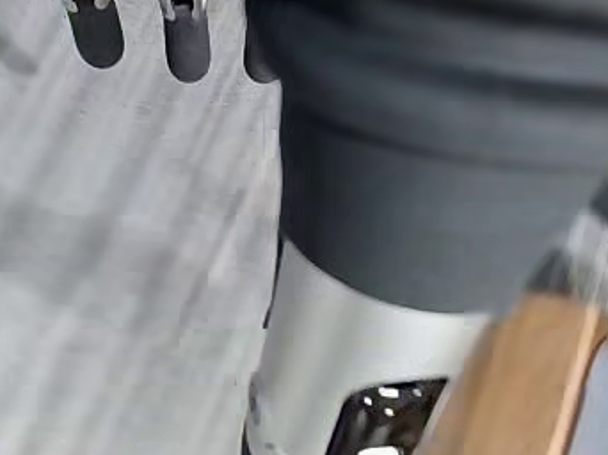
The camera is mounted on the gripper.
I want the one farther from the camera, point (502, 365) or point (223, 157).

point (502, 365)

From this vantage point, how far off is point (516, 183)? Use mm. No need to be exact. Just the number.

88

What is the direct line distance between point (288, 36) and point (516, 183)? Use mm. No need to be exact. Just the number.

42

